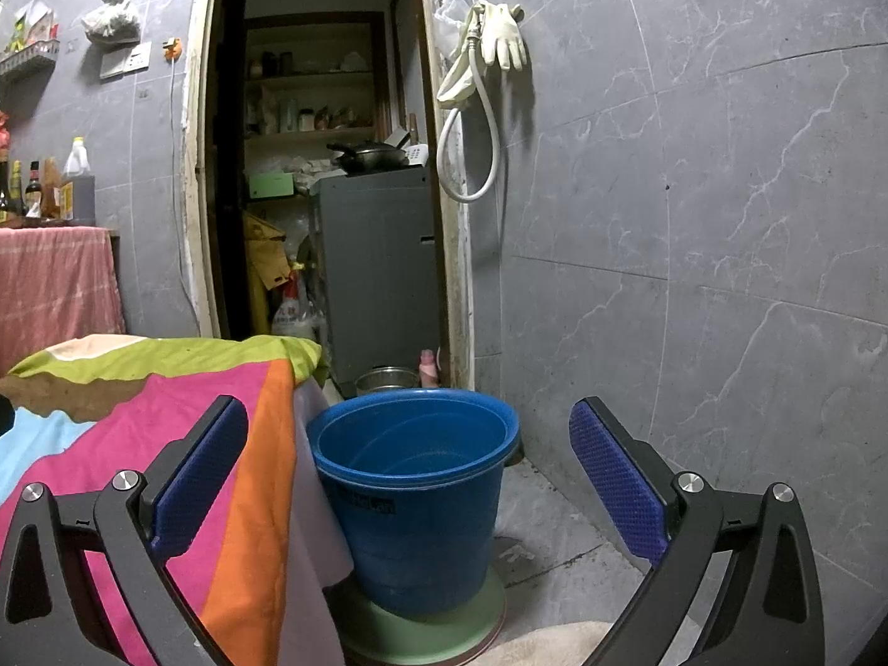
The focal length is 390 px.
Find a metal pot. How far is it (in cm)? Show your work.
Pixel: (363, 158)
Opposite edges: (336, 158), (406, 156)
Apparent span = √((406 - 336)² + (158 - 156)²) = 70 px
True span ≈ 29.5 cm
Depth = focal length × true span / apparent span = 390 × 29.5 / 70 = 164.4 cm
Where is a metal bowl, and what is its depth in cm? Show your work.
Pixel: (381, 379)
Opposite edges: (355, 383), (417, 374)
Apparent span = √((417 - 355)² + (383 - 374)²) = 63 px
True span ≈ 22.2 cm
Depth = focal length × true span / apparent span = 390 × 22.2 / 63 = 137.4 cm
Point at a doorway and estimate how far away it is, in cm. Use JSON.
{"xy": [311, 53], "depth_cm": 203.5}
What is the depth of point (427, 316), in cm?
144.8
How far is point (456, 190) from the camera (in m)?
1.02
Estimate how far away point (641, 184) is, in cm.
52.3
